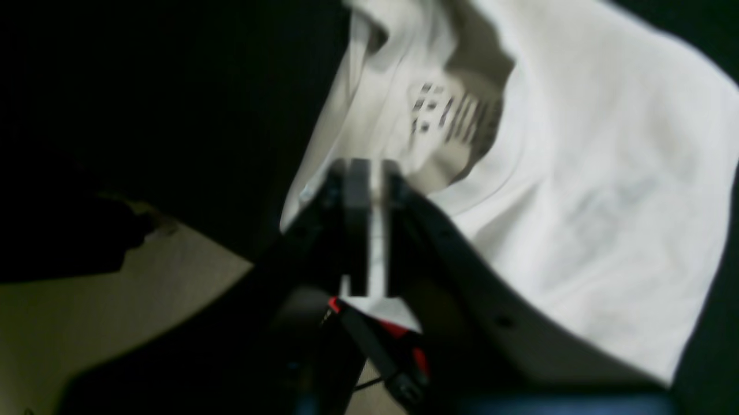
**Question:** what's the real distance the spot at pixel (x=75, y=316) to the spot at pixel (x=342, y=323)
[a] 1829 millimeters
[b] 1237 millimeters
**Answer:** [b] 1237 millimeters

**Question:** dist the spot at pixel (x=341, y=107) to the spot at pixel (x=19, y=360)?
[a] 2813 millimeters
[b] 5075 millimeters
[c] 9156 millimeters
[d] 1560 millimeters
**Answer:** [d] 1560 millimeters

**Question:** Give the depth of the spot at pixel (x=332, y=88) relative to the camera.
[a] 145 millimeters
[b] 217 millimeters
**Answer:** [b] 217 millimeters

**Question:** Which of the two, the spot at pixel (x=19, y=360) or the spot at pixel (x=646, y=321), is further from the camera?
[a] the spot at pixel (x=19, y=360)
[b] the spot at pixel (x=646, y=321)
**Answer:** [a] the spot at pixel (x=19, y=360)

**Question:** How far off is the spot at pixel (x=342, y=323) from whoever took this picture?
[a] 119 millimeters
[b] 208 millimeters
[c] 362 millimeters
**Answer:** [b] 208 millimeters

